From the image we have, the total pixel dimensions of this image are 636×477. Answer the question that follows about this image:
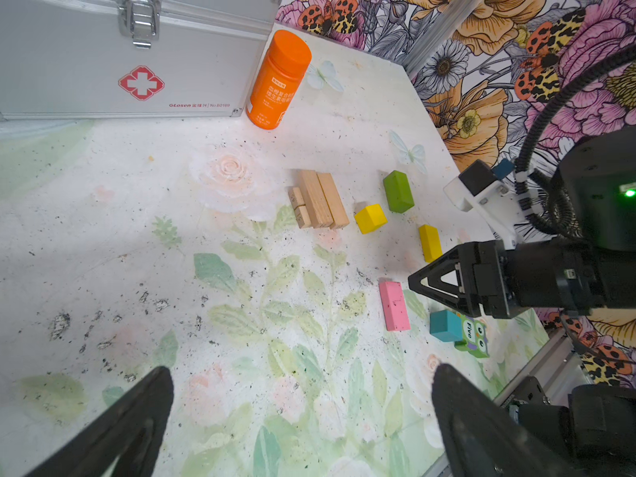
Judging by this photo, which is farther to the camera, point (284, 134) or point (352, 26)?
point (352, 26)

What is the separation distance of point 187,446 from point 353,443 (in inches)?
6.44

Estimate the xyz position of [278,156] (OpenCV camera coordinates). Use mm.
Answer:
(-59, -112, 382)

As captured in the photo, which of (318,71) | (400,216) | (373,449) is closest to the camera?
(373,449)

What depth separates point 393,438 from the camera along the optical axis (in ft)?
1.025

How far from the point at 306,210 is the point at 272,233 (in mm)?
55

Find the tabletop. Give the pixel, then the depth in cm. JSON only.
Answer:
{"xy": [98, 247], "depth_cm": 23.0}

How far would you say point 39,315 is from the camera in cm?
19.6

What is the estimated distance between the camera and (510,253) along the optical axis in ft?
0.868

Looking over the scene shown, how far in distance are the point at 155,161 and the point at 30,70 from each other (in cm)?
11.1

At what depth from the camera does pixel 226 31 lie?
0.256 metres

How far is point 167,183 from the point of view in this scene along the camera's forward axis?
28.3 centimetres

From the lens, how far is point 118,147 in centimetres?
27.1

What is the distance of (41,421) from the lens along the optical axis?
0.585 ft

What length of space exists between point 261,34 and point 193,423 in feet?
1.164

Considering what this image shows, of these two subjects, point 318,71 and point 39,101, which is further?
point 318,71

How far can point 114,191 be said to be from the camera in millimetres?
254

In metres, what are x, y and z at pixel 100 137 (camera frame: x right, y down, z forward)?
(-0.227, -0.098, 0.265)
